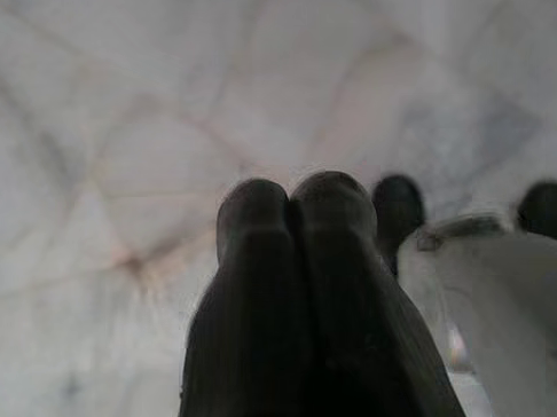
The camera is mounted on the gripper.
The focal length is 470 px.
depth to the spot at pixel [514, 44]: 60.0 centimetres
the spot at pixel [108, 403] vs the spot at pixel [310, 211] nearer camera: the spot at pixel [310, 211]
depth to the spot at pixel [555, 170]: 61.6 centimetres
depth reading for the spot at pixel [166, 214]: 64.9 centimetres
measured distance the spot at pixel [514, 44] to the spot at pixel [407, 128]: 17.0 centimetres
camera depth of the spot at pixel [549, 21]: 59.5 centimetres
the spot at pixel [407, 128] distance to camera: 61.7 centimetres
